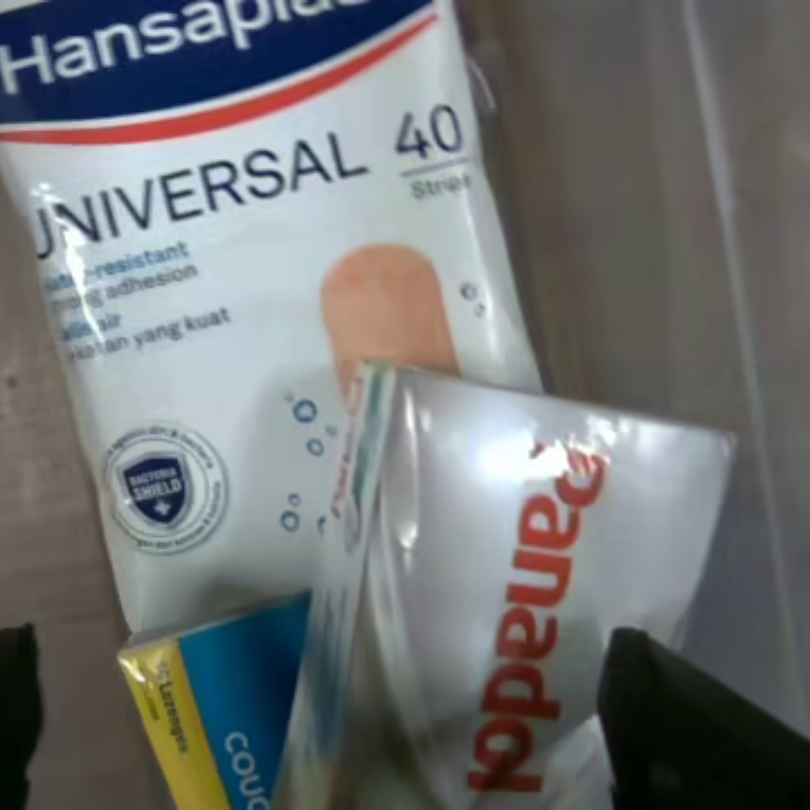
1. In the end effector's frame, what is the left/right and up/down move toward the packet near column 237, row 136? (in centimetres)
It's 1.3 cm to the left and 6.0 cm up in the gripper's frame.
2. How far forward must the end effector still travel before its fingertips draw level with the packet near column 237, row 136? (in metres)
About 0.051 m along the axis.
